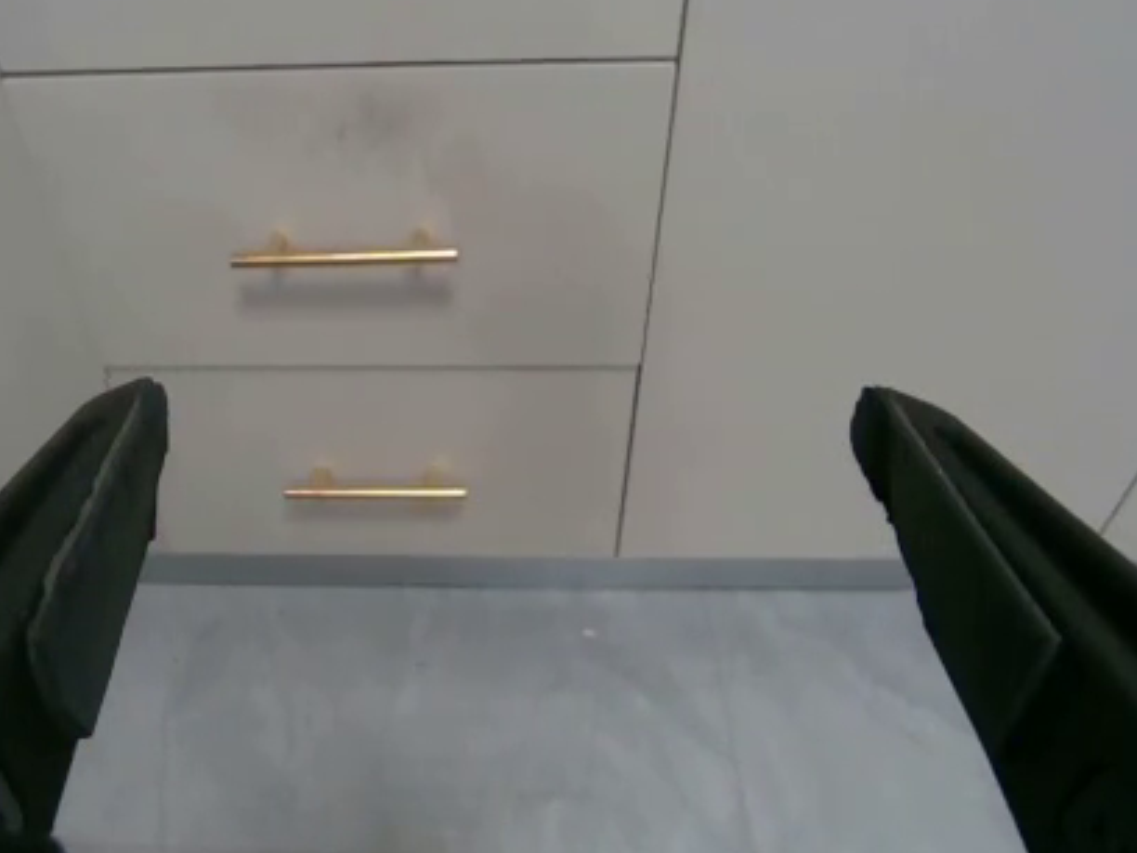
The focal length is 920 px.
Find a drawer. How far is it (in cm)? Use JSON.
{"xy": [500, 157], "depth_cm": 54.8}
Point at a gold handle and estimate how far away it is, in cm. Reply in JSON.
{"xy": [277, 255], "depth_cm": 59.2}
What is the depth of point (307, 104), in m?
0.534
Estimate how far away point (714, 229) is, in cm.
57.3
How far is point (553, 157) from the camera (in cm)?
54.6
